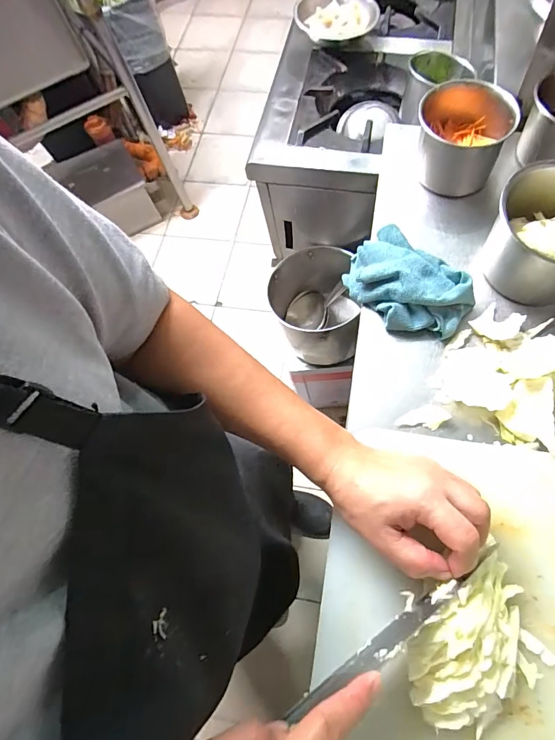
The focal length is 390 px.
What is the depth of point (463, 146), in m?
0.484
